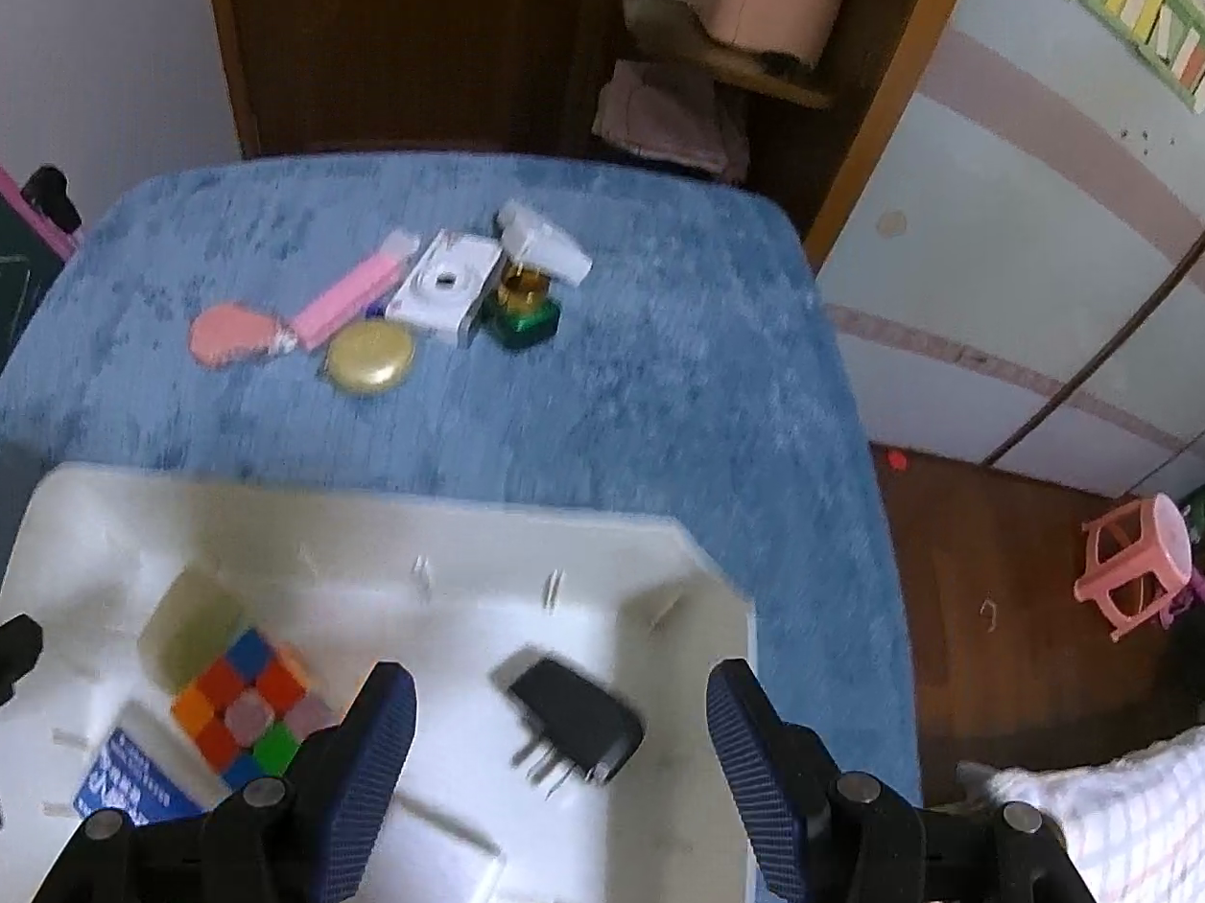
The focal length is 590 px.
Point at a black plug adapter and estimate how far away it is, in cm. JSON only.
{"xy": [575, 725], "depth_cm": 23.0}
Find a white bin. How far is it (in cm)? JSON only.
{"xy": [709, 610], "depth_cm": 22.4}
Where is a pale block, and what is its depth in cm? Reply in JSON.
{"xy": [186, 624], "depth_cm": 21.4}
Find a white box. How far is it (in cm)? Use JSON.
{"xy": [546, 236], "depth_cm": 35.4}
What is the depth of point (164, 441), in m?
0.29
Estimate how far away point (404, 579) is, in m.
0.26
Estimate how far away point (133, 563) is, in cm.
25.2
